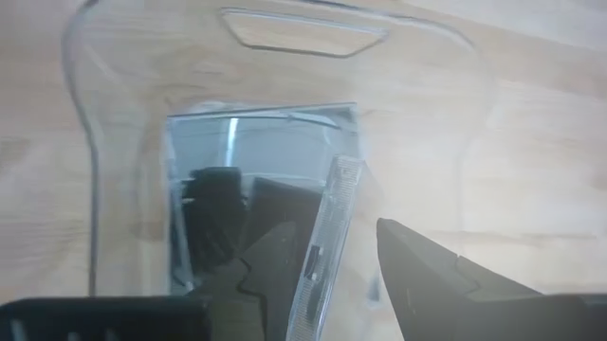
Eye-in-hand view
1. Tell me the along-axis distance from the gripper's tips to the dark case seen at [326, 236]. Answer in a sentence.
Along where the gripper points, the separation between its tips and the dark case seen at [326, 236] is 8.1cm.
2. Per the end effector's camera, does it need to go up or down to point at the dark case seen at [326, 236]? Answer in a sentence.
In image space, the end effector points at the dark case seen at [326, 236] after moving down.
